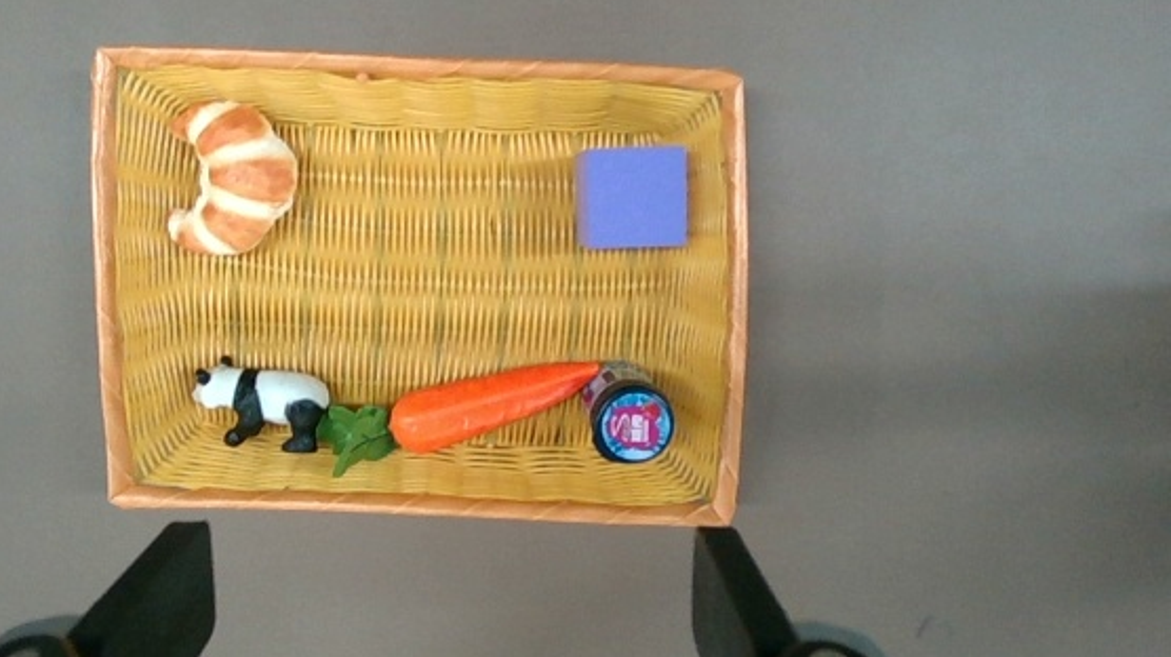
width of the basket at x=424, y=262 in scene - 27.8 centimetres
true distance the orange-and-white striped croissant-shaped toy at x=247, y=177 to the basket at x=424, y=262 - 12.9 centimetres
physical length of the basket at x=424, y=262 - 39.7 centimetres
